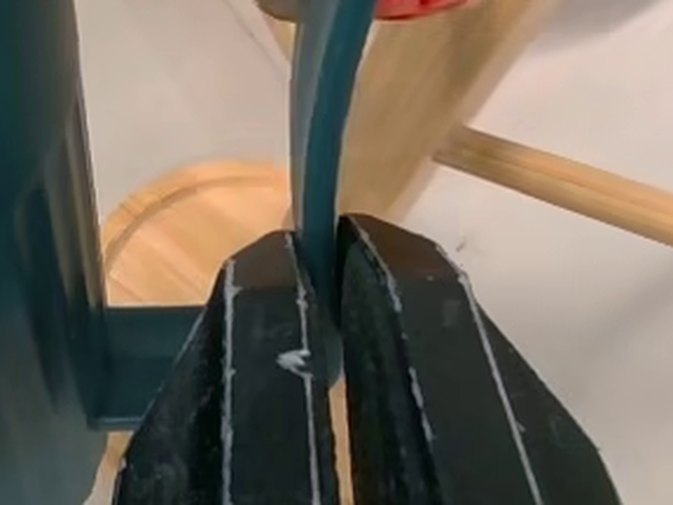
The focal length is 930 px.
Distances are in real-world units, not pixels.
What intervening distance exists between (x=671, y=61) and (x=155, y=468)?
13.94 inches

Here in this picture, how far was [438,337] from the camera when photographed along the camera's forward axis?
7.5cm

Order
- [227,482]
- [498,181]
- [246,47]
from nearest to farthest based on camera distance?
[227,482]
[498,181]
[246,47]

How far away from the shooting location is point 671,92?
36.8 cm

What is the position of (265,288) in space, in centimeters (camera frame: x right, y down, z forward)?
(-0.6, 0.3, 8.1)

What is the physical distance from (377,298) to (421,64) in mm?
76

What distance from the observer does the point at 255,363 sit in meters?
0.072

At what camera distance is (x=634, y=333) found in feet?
1.010

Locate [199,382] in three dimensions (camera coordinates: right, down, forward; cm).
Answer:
(-1.1, 1.0, 7.1)

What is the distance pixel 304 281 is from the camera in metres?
0.085

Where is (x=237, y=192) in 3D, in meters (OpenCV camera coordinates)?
(-0.031, -0.019, 0.284)

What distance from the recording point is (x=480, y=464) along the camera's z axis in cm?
6.6

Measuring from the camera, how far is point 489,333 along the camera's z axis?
0.076 meters

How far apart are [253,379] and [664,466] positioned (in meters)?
0.246

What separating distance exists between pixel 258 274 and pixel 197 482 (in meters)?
0.025

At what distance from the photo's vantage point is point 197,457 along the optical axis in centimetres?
6.5

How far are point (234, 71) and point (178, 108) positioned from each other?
2.7 cm

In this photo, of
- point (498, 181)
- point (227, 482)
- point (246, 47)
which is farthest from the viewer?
point (246, 47)

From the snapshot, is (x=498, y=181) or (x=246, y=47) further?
(x=246, y=47)

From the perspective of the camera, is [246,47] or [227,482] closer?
[227,482]

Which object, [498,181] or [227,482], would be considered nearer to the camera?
[227,482]

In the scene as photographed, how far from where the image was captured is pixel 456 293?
0.263 feet

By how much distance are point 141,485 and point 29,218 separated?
2.9 centimetres
